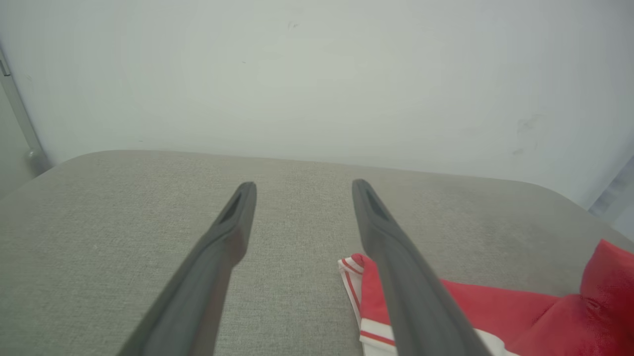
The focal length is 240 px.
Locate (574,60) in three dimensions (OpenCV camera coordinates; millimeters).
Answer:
(728, -306, 646)

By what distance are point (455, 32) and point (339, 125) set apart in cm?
36.5

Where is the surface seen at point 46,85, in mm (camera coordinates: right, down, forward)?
(-679, -208, 575)

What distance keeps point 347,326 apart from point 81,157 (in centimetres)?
54.5

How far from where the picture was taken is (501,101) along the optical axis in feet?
2.255

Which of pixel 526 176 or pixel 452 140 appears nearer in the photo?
pixel 452 140

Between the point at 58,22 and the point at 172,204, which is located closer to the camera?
the point at 172,204

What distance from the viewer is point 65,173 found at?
382 mm

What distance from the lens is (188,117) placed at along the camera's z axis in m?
0.637

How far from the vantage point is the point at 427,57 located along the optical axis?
611 mm

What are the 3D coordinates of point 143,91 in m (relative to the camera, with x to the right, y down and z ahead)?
(-0.432, -0.193, 0.598)

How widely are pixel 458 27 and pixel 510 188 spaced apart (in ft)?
1.324

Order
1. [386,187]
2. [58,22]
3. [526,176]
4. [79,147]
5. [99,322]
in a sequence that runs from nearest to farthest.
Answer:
[99,322] → [386,187] → [58,22] → [79,147] → [526,176]

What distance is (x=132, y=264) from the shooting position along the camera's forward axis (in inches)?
9.77

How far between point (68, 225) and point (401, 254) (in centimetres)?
39.1

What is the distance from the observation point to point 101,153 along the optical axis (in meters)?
0.471

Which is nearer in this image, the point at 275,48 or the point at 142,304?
the point at 142,304

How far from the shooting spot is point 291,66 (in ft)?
1.946

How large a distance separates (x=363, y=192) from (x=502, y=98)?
2.653ft

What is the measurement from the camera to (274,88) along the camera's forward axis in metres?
0.615

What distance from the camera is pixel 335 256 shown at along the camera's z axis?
0.957ft

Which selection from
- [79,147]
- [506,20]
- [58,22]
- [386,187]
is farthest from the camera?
[79,147]

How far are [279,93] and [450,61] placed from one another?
0.448 meters
